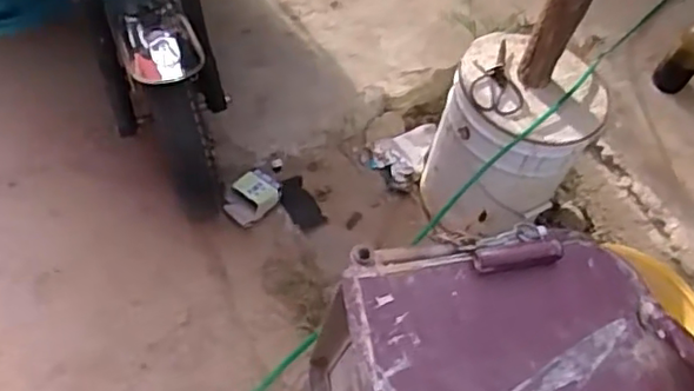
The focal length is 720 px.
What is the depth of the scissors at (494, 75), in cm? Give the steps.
Opposite edges: (501, 40), (522, 108)
True span parallel to the image plane ≈ 13.6 cm
Span in the image = √((522 - 501)² + (108 - 40)²) = 71 px
Distance from the camera = focal length × true span / span in the image = 720 × 13.6 / 71 = 137.9 cm
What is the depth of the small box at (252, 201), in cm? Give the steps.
Opposite edges: (230, 217), (275, 176)
True span parallel to the image plane ≈ 13.1 cm
Span in the image = √((275 - 230)² + (217 - 176)²) = 61 px
Distance from the camera = focal length × true span / span in the image = 720 × 13.1 / 61 = 154.6 cm
